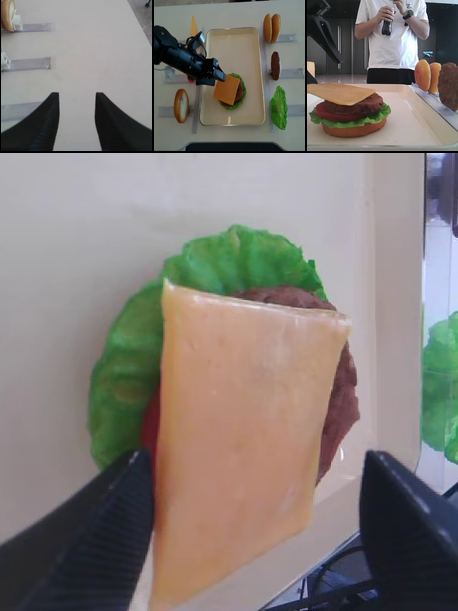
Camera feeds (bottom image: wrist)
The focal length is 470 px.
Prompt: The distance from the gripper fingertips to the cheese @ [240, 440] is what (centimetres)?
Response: About 1.3 cm from the cheese @ [240, 440].

